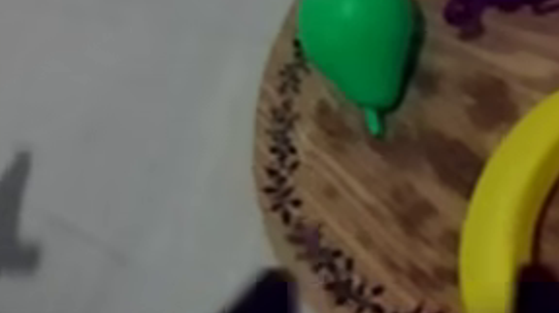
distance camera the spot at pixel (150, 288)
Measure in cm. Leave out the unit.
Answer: 47.7
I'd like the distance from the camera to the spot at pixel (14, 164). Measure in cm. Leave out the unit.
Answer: 60.6
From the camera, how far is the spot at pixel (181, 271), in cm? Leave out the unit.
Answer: 46.7
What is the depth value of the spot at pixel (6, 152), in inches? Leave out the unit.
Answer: 24.3
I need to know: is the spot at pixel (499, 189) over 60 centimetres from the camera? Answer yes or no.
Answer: No.
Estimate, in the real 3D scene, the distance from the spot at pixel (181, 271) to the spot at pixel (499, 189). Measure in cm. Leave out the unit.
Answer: 22.2
